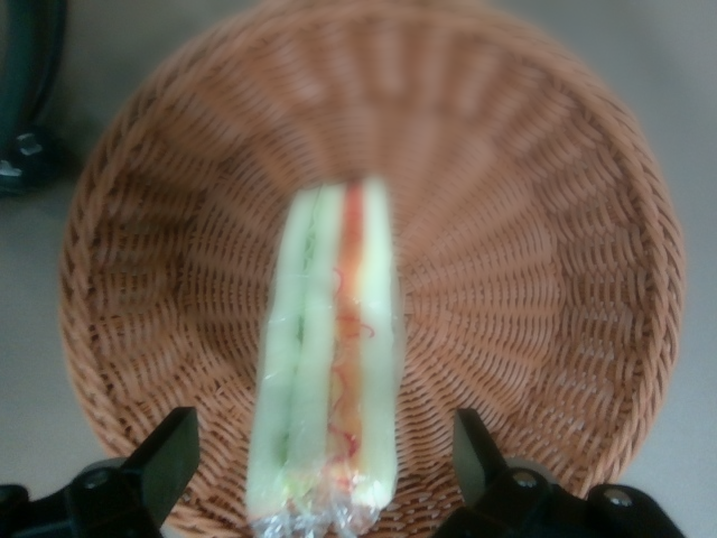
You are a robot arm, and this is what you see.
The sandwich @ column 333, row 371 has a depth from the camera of 158 mm.
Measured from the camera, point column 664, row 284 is 202 mm away.
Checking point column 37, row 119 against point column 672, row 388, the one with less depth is point column 37, row 119.
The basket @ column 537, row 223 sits 240 mm from the camera.
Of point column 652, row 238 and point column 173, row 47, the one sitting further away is point column 173, row 47.
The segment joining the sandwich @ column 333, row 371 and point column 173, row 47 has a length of 201 mm.
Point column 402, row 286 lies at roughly 240 mm from the camera.
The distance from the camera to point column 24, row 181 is 221 mm.
